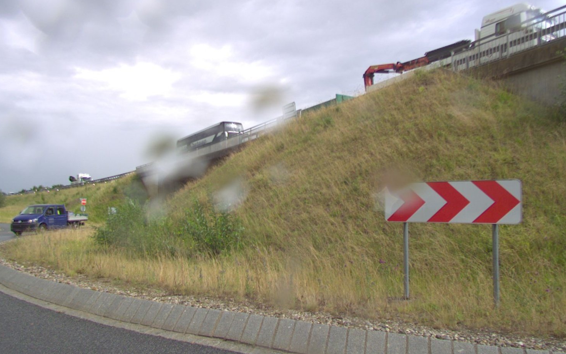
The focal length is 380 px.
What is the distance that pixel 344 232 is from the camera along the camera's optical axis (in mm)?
8427

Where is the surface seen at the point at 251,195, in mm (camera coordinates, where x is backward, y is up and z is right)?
(-13663, -652, -1147)

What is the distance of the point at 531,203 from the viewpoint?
4.59m

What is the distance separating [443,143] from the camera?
1033 centimetres

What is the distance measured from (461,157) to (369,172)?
86.8 inches

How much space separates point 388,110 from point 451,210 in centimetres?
972

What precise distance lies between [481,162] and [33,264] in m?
10.6

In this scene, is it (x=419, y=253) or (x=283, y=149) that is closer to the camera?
(x=419, y=253)

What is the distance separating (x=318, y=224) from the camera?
9.16 m

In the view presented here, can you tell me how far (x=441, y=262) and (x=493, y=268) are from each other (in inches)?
31.2

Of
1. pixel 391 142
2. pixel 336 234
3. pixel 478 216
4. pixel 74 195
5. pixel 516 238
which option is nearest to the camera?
pixel 478 216

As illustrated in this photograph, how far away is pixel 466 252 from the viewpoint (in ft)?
22.9

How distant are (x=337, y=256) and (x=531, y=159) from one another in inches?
207

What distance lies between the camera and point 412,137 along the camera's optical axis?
37.1ft

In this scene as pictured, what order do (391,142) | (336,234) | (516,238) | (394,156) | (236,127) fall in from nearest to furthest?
(516,238) → (336,234) → (394,156) → (391,142) → (236,127)

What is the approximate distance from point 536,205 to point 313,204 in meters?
6.16

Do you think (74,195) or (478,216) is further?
(74,195)

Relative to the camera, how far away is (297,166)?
46.2 ft

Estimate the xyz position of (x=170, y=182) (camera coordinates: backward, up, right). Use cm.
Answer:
(-5055, -75, -1507)

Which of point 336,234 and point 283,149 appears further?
point 283,149

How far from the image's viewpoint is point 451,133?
35.4ft

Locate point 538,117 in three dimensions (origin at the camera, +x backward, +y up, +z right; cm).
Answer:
(-1102, 155, 691)

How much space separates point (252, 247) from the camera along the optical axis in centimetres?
918
